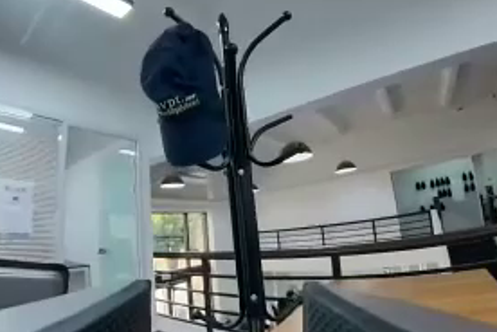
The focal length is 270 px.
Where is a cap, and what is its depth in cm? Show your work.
Location: (179, 80)
Edge pixels: (169, 27), (194, 162)
Span in pixels = sqrt((194 - 169)^2 + (162 - 27)^2) = 137 px
Physical span: about 24.5 cm
Depth = focal length * physical span / span in pixels = 270 * 24.5 / 137 = 48.3 cm
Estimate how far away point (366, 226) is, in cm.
575.3
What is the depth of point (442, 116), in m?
4.707
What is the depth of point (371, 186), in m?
5.752
